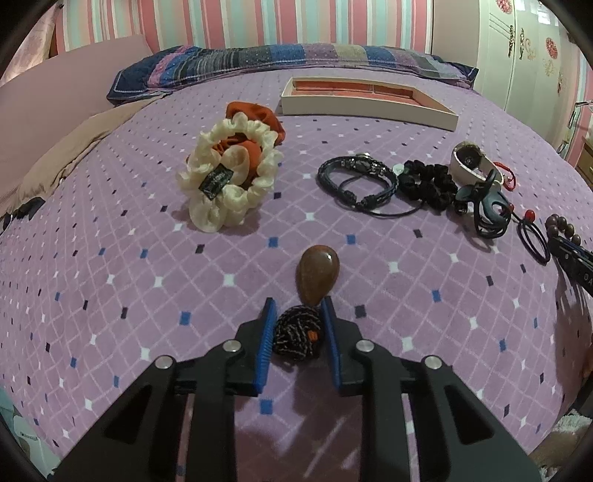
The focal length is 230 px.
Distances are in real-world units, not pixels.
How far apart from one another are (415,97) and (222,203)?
59.2 cm

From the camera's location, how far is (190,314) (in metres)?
0.12

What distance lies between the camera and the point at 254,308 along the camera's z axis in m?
0.13

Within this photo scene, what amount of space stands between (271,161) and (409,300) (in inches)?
4.80

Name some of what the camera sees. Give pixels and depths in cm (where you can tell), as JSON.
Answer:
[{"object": "brown teardrop pendant", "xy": [317, 276], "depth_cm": 13.1}, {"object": "black scrunchie", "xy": [432, 184]}]

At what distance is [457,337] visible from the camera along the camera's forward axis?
0.354ft

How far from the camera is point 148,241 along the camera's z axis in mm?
160

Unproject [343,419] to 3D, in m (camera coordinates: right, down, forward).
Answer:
(0.023, 0.089, 0.089)

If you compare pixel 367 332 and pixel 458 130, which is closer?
pixel 367 332

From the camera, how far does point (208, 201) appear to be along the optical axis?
6.21 inches

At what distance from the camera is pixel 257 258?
14.6 cm

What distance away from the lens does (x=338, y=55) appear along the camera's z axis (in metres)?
0.85

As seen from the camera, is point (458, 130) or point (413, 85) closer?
point (458, 130)

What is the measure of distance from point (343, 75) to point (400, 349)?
3.045 feet

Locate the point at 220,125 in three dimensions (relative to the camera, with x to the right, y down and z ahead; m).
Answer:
(-0.053, -0.082, 0.138)

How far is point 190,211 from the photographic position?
16.0 centimetres

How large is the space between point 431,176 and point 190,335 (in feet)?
0.81

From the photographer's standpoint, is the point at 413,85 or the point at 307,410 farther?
the point at 413,85
